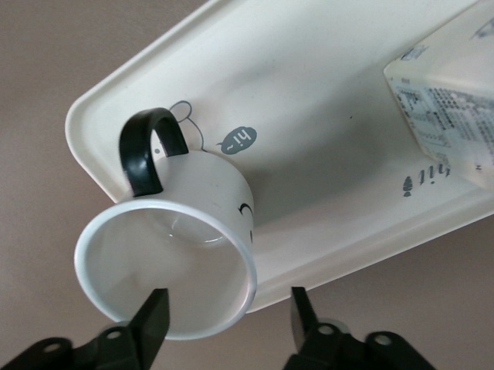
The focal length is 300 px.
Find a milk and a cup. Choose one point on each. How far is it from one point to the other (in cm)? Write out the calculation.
Milk: pixel (455, 100), depth ≈ 13.5 cm
Cup: pixel (193, 231), depth ≈ 24.2 cm
Offset across the image ≈ 15.8 cm
Depth offset = 24.2 - 13.5 = 10.7 cm
Total distance = √(offset across the image² + depth offset²) = √(15.8² + 10.7²) = 19.1 cm
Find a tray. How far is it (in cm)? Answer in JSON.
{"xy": [324, 69], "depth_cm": 19.0}
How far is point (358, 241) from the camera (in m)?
0.25
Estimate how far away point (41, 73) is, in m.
0.20
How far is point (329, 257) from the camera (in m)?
0.25
